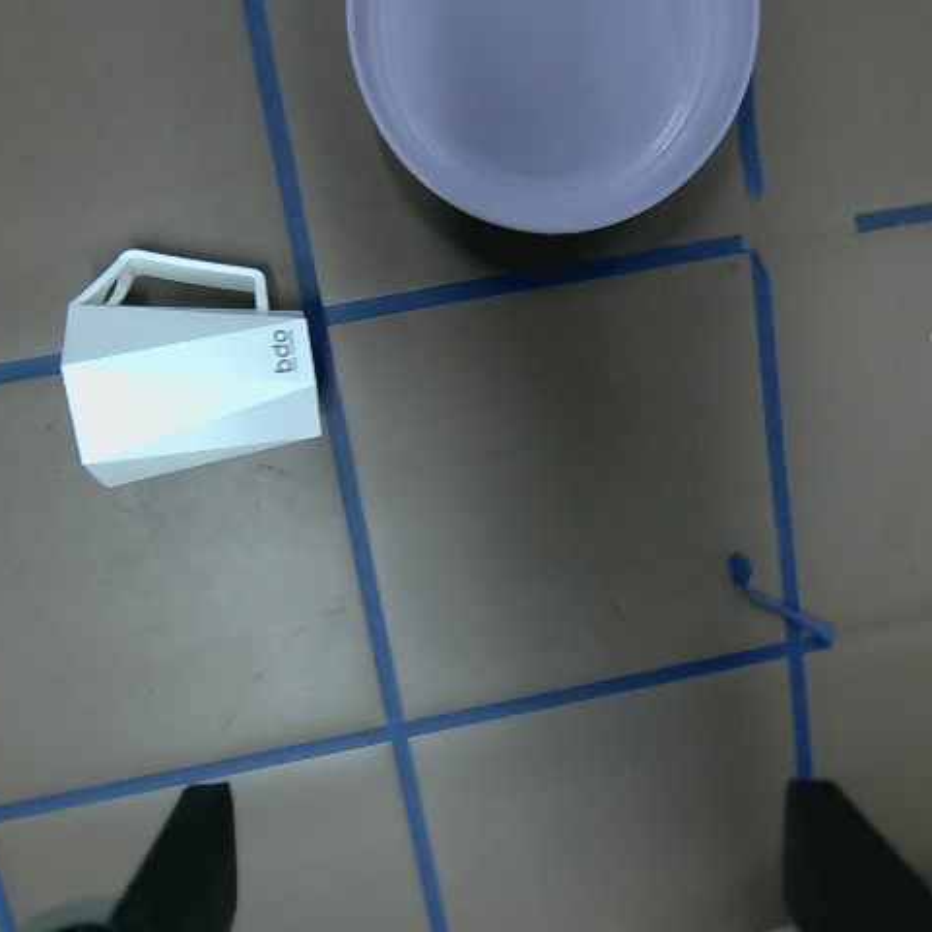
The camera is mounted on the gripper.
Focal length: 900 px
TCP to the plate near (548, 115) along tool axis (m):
0.317
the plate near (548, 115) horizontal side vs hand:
right
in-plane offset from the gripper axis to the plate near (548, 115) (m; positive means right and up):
0.040, 0.204
